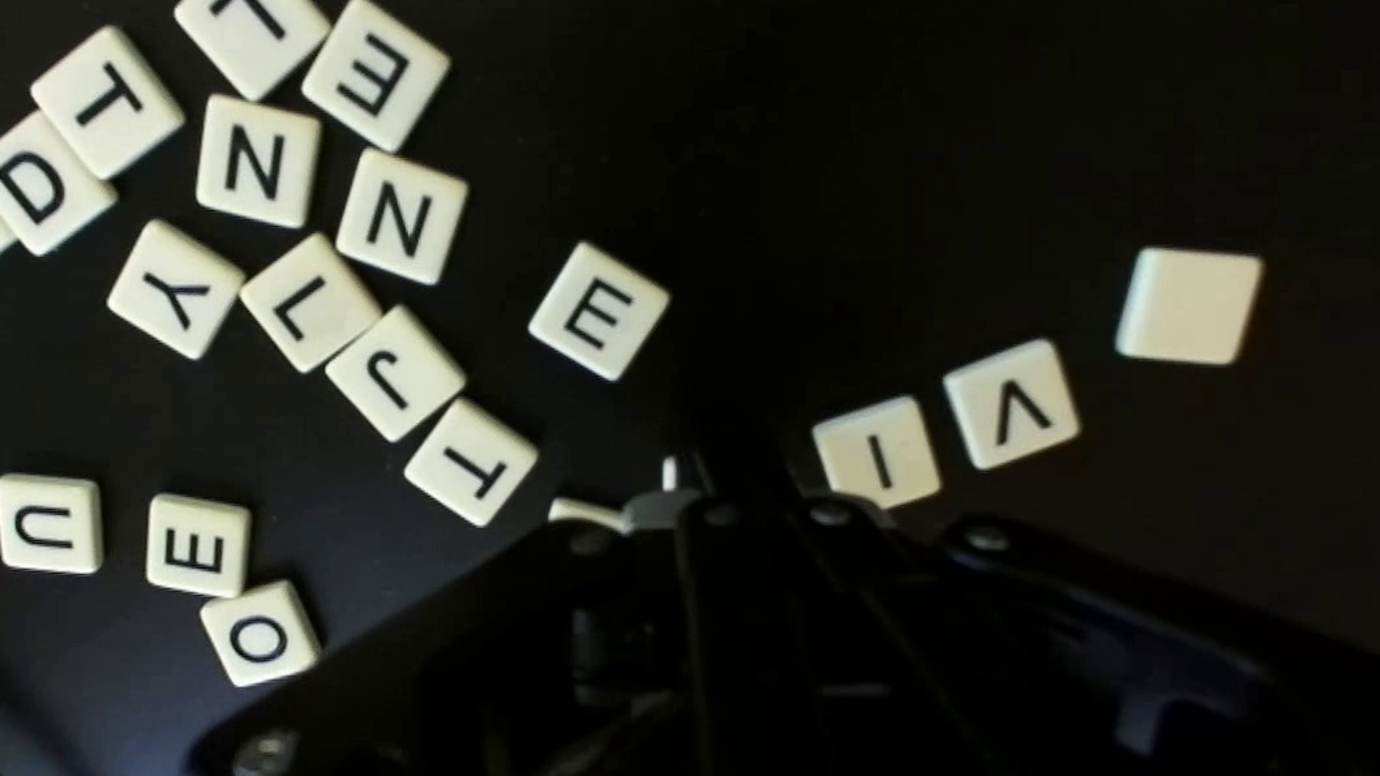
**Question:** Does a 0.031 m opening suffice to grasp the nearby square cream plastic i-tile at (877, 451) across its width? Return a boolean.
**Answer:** true

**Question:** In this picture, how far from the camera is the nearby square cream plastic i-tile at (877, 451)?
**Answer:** 0.174 m from the camera.

